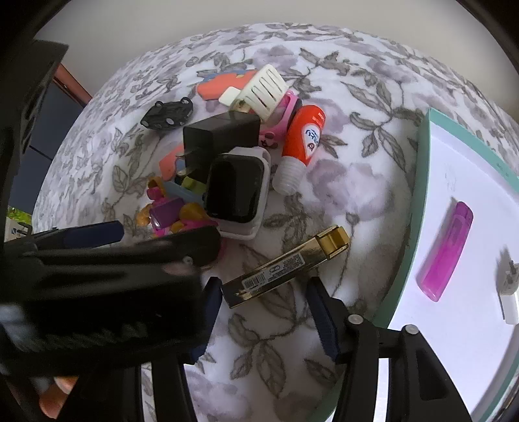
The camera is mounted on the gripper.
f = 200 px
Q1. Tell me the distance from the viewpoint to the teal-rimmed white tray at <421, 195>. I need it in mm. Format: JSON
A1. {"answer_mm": 97}

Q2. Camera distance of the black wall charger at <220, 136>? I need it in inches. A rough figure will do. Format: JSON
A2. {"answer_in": 4}

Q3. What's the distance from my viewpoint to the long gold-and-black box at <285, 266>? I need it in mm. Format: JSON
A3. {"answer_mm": 112}

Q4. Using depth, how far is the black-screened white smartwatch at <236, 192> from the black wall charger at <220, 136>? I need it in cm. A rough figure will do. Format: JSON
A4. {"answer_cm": 4}

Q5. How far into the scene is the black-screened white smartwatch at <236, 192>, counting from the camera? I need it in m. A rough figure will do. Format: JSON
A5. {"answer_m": 0.10}

